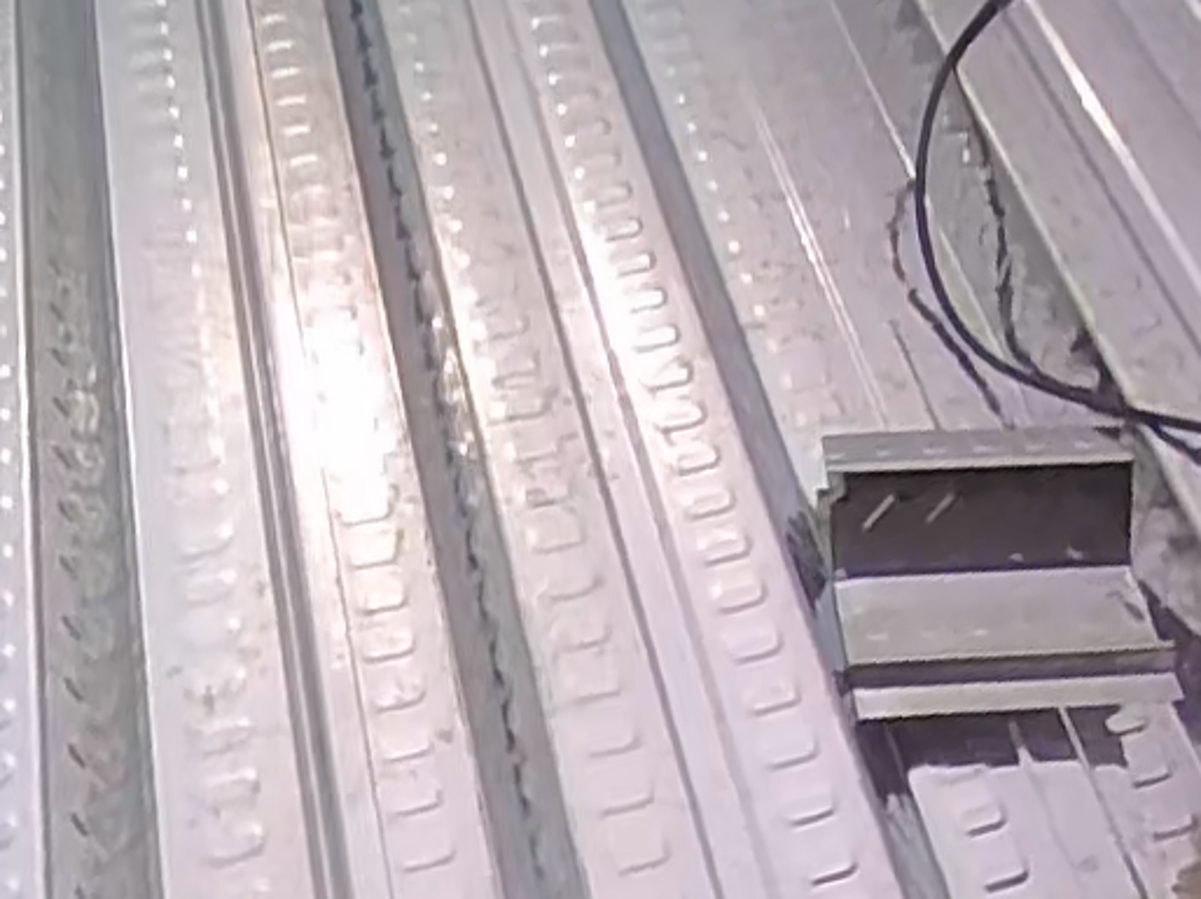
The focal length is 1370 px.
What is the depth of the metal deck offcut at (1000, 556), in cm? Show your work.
Opposite edges: (838, 643), (1172, 643)
Actual size ~ 16.6 cm
Size in pixels = 1172 - 838 = 334 px
Distance from the camera = focal length * actual size / size in pixels = 1370 * 16.6 / 334 = 68.1 cm
